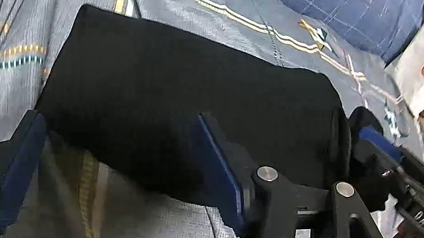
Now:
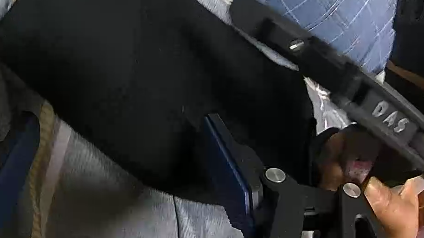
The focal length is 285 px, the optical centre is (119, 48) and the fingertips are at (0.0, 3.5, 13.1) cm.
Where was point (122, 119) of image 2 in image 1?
[145, 153]
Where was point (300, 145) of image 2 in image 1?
[332, 145]
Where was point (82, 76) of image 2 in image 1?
[108, 127]
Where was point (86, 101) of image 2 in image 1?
[113, 142]
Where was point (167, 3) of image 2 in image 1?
[172, 46]
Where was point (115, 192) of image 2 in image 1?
[152, 209]
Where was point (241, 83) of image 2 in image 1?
[263, 95]
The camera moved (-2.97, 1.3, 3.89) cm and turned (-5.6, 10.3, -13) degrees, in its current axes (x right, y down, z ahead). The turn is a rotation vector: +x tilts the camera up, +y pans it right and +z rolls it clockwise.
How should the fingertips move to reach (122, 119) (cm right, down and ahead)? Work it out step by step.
In image 1: (145, 153)
Lens distortion: small
Corrected for the turn = (145, 153) rotated by (5.6, -10.3, 13) degrees = (73, 120)
Shift in x = 73 - 122 = -49 px
Pixels from centre = 73 - 119 = -46 px
Depth = (focal length · move right - pixels from centre · move ahead) / shift = (285 · (-2.97) - (-46) · 3.89) / (-49) = (-846.45 - (-178.94)) / (-49) = -667.51 / (-49) = 13.6 cm
Right of the camera = (x - centre x) · depth / focal length = (122 - 119) · 13.6 / 285 = 0.1 cm
Down from the camera = (y - centre y) · depth / focal length = (119 - 48) · 13.6 / 285 = 3.4 cm
Offset = (right, down, depth) - fingertips = (0.1, 3.4, 13.6) - (0.0, 3.5, 13.1) = (0.1, -0.1, 0.5) cm
Between the fingers? maybe
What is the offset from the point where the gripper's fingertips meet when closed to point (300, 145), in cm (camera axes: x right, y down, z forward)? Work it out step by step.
In image 1: (332, 145)
Lens distortion: large, but it mostly cancels out here
Corrected for the turn = (332, 145) rotated by (5.6, -10.3, 13) degrees = (236, 141)
Shift in x = 236 - 300 = -64 px
Pixels from centre = 236 - 119 = 117 px
Depth = (focal length · move right - pixels from centre · move ahead) / shift = (285 · (-2.97) - 117 · 3.89) / (-64) = (-846.45 - 455.13) / (-64) = -1301.58 / (-64) = 20.3 cm
Right of the camera ≈ 16.0 cm
Down from the camera ≈ 8.5 cm
Offset = (right, down, depth) - fingertips = (16.0, 8.5, 20.3) - (0.0, 3.5, 13.1) = (16.0, 5.0, 7.2) cm
Between the fingers? no
